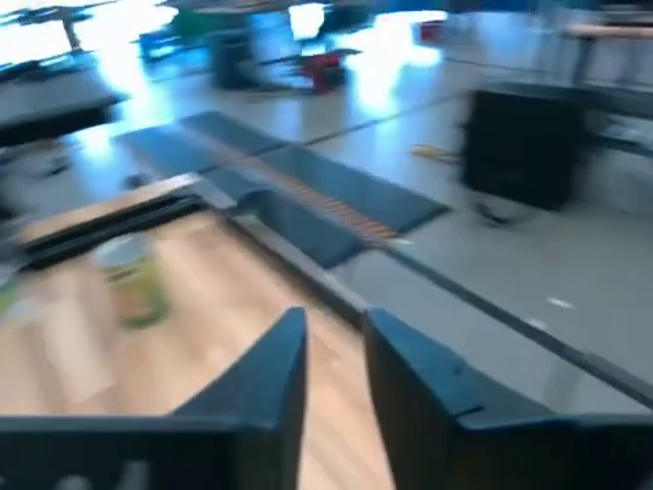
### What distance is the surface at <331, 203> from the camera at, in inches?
101.6 in

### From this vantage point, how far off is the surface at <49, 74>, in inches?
48.5 in

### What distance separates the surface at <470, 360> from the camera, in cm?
156.8 cm

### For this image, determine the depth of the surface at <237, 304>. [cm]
57.1 cm

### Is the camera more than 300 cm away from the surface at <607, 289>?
No

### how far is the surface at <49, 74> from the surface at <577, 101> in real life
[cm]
214.4 cm

